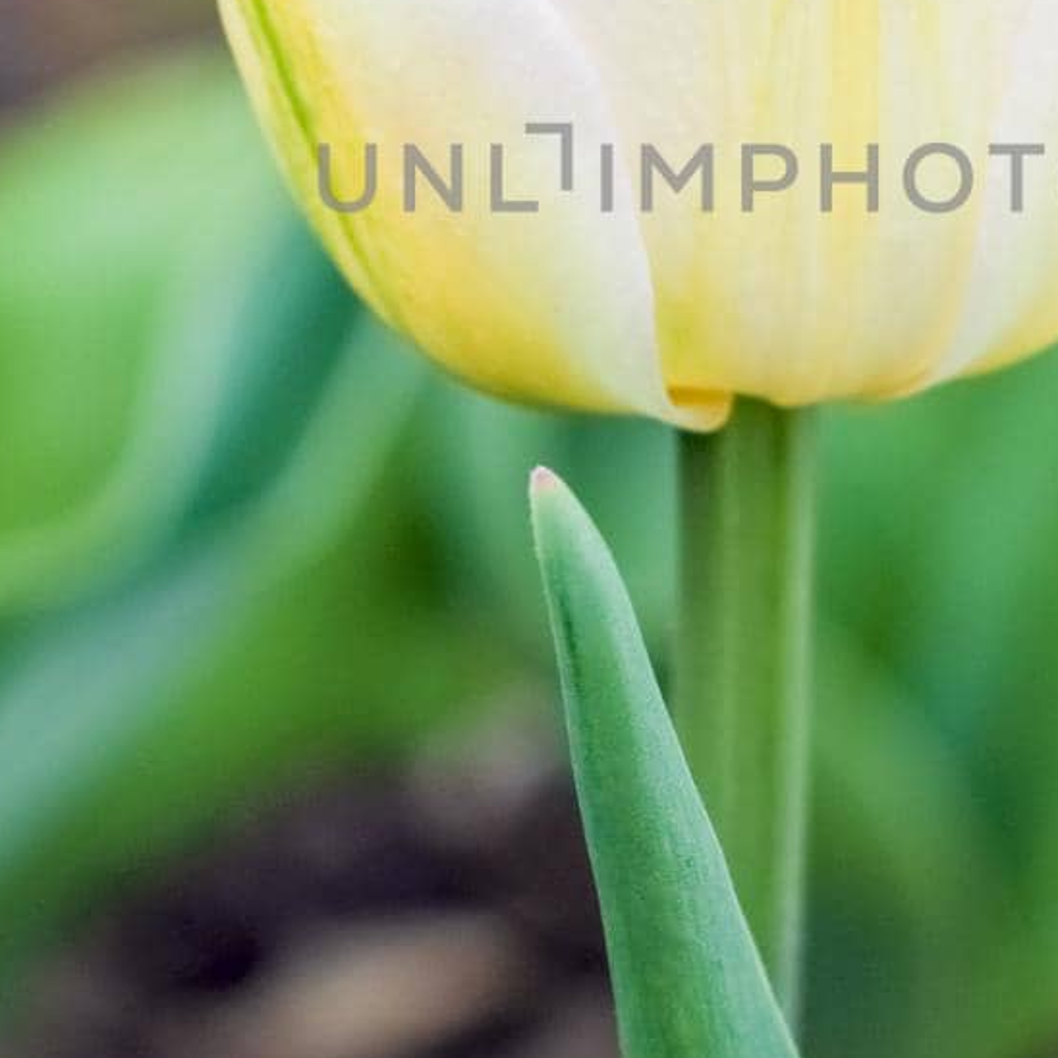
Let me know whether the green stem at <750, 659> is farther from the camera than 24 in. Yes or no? No.
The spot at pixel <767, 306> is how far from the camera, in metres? 0.28 m.
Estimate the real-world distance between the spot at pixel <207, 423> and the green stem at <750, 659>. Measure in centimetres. 11 cm.
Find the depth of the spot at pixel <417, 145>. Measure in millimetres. 276 mm.
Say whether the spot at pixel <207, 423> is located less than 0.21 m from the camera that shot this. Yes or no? No.
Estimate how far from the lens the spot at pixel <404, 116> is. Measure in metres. 0.28 m.
